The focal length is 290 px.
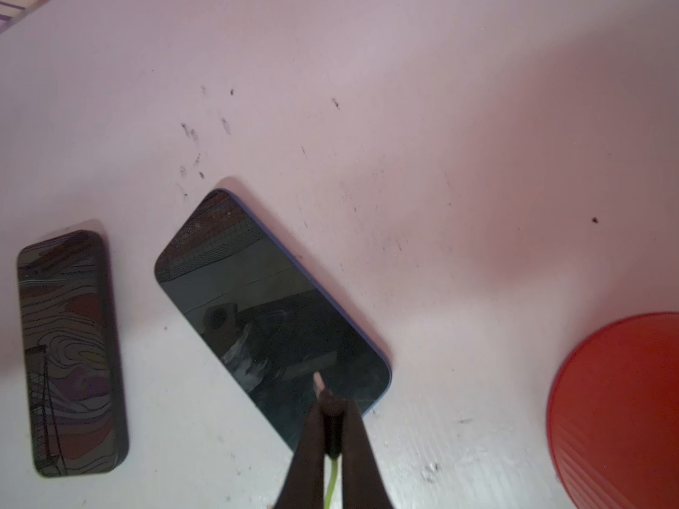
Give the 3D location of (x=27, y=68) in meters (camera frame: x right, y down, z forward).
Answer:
(-0.262, -0.146, 0.235)

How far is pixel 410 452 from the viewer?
15.3 centimetres

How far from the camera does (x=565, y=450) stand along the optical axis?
131mm

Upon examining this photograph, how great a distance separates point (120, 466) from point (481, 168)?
28.4cm

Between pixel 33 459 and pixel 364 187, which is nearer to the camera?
pixel 364 187

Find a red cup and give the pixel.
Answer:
(657, 406)

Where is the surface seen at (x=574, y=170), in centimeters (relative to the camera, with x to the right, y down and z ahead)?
(12.1, -4.1, 14.8)

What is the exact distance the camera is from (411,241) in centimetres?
16.2

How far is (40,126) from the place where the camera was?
0.226m

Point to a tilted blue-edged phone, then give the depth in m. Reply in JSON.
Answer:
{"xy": [268, 308], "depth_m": 0.170}

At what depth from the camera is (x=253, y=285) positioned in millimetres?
172

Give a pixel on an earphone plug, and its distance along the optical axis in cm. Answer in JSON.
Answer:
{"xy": [317, 380], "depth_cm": 15.9}

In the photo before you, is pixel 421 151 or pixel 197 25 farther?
pixel 197 25

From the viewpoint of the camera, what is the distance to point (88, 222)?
0.209 meters

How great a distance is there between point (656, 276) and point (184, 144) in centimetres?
27.8

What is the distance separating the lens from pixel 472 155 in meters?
0.159

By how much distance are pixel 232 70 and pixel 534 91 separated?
0.186 m

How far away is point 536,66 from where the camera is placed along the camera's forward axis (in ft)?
0.511

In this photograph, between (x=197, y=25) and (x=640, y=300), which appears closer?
(x=640, y=300)

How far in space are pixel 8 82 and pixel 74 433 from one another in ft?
0.900
